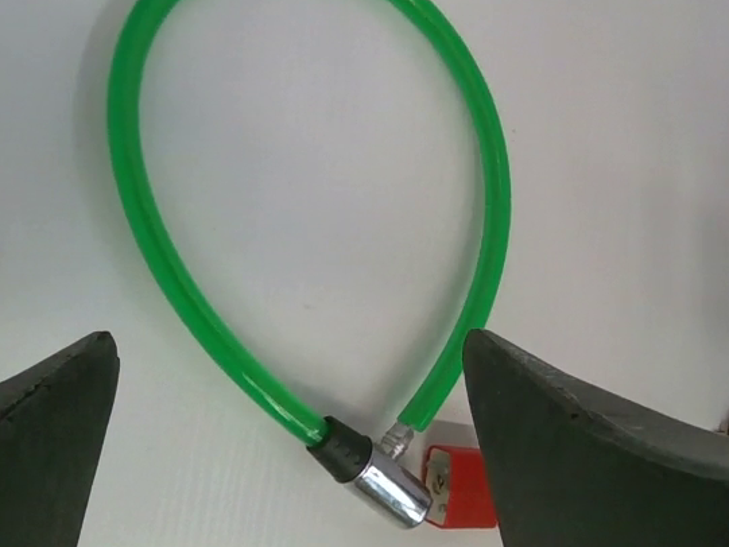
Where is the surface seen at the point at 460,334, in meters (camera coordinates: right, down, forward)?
(0.043, 0.028, 0.271)

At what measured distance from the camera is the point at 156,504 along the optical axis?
0.684 feet

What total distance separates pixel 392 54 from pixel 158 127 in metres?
0.122

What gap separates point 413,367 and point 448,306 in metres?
0.035

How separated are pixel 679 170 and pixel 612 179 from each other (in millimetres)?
60

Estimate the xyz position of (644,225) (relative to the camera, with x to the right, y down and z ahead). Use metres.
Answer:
(0.162, -0.028, 0.356)

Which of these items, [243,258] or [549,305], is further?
[549,305]

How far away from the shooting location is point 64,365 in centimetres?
10.9

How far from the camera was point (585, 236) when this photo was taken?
0.332 m

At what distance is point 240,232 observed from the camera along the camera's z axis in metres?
0.236

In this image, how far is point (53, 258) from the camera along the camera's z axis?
0.657ft

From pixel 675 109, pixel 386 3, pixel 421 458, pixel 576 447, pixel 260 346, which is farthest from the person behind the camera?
pixel 675 109

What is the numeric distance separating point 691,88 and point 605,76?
7.7cm

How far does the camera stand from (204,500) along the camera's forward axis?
0.712ft

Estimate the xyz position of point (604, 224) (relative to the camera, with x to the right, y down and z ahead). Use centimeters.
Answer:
(13.3, -2.7, 34.0)

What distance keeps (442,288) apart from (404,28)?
0.129m

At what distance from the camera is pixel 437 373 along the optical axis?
26.2 centimetres

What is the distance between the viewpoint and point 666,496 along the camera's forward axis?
74 millimetres

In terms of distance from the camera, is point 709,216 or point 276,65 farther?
point 709,216

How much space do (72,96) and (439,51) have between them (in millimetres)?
176

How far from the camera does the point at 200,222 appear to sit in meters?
0.228

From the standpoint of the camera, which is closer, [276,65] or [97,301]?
[97,301]

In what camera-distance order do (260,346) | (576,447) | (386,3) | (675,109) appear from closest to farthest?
(576,447) → (260,346) → (386,3) → (675,109)
